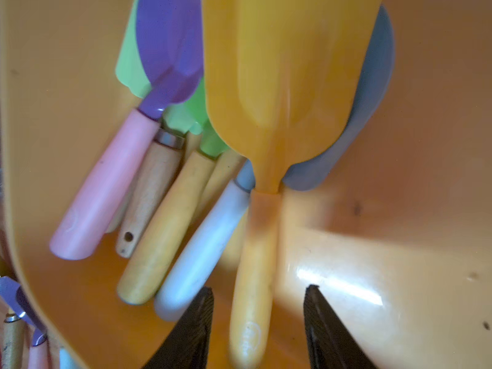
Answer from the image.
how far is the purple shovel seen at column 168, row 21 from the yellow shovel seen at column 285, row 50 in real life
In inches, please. 3.0
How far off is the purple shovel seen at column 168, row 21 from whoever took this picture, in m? 0.116
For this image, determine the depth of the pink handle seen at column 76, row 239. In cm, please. 13.1
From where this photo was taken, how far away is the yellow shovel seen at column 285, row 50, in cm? 8.9
